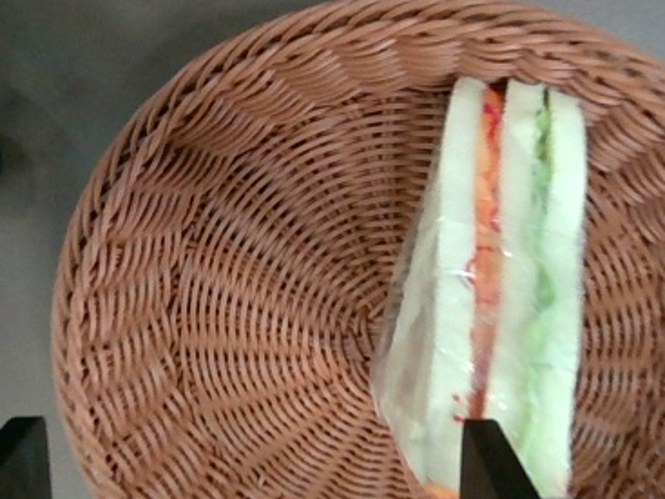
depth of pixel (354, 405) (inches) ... 13.0
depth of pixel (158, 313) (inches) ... 12.8
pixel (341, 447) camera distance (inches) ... 13.3
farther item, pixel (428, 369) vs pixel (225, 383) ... pixel (225, 383)
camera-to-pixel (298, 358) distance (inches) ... 12.9
